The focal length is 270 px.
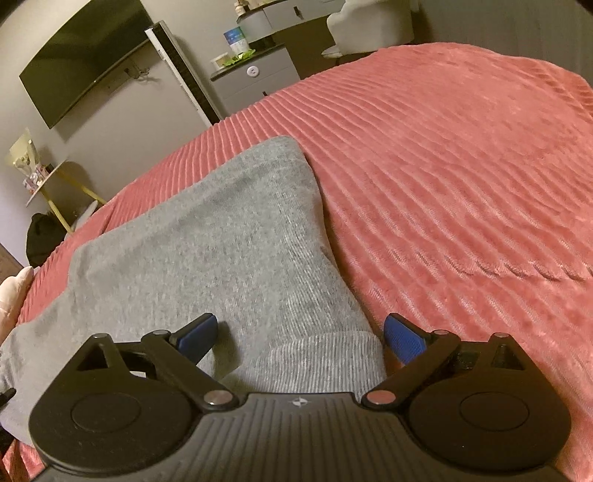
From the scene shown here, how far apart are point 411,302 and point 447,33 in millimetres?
1505

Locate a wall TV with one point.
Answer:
[81, 62]

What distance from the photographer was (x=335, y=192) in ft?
0.704

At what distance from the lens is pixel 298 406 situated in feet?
0.180

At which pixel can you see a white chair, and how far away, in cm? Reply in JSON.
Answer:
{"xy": [370, 26], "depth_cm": 96.8}

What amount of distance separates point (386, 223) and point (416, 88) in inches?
9.55

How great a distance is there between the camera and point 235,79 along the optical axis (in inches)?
47.30

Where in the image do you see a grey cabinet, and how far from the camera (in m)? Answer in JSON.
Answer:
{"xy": [256, 81], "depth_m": 1.231}

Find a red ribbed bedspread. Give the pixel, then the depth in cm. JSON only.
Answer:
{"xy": [444, 167], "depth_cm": 18.4}

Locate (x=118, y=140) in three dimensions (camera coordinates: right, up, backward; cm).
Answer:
(-125.8, 77.0, -154.3)

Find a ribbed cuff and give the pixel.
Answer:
[326, 359]

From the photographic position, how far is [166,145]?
1.686 m

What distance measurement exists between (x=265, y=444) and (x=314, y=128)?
324 mm

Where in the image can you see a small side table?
(46, 183)

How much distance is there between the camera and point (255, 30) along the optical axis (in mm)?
1110

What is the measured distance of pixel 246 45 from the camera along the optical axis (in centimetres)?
131.7

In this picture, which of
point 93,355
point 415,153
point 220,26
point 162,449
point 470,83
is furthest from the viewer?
point 220,26

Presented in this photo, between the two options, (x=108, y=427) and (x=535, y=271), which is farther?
(x=535, y=271)

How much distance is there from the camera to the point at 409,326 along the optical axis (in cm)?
10.1

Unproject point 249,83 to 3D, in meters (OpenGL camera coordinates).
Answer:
(-0.251, 0.855, -1.230)

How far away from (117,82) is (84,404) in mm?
2048

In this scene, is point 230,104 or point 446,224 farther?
point 230,104

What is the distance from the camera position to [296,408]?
0.179 ft
